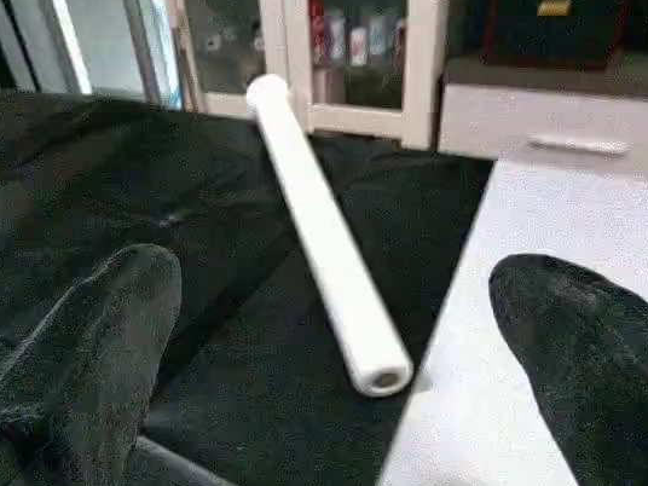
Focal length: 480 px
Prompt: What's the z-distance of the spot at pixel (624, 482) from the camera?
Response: 6.8 cm

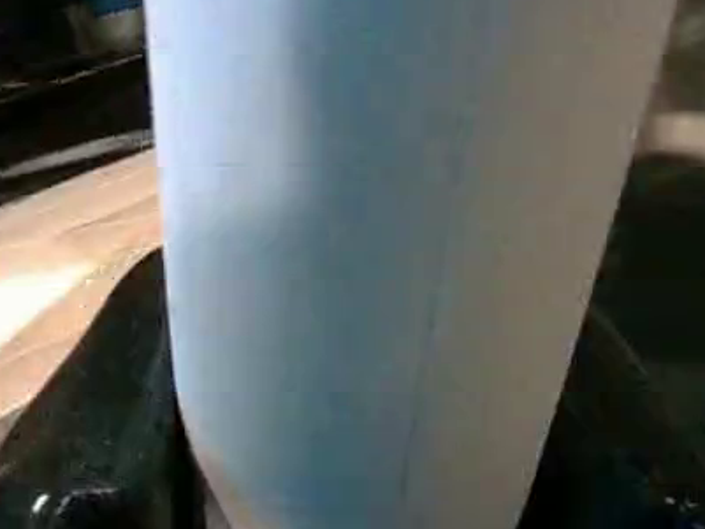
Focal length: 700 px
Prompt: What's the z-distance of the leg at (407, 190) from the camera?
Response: 5.1 cm

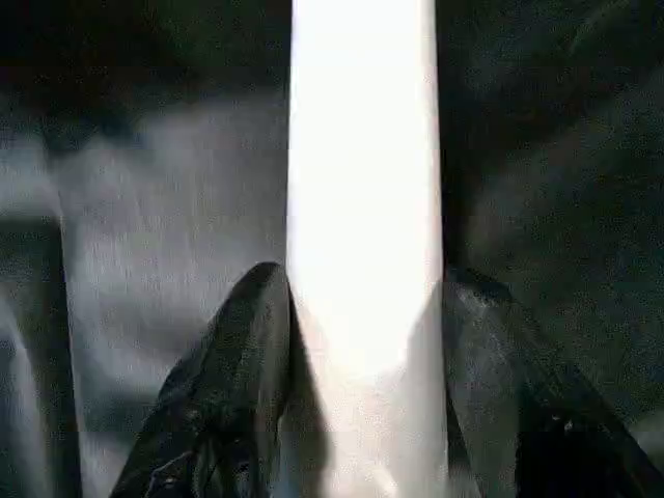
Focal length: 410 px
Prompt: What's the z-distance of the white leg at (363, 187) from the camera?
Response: 9.5 cm

